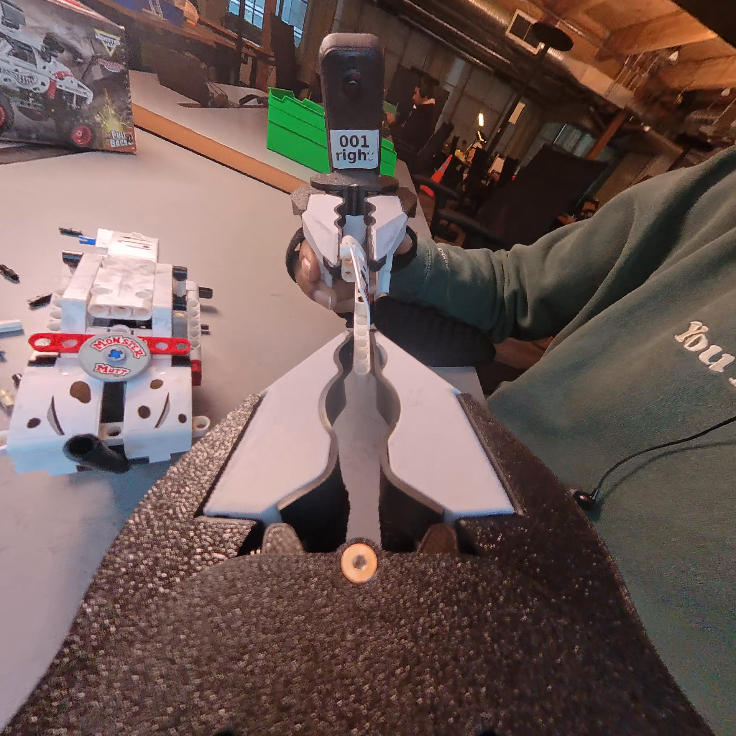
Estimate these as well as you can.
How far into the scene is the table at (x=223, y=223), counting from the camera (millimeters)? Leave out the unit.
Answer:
428
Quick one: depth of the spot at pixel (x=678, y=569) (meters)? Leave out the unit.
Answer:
0.170
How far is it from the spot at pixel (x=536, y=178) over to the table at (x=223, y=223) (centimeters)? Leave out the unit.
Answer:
128.0
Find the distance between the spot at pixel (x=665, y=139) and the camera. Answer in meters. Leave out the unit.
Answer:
4.669
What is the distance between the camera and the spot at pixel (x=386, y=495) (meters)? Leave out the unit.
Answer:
0.076
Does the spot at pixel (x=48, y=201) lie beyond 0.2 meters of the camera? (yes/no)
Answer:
Yes.
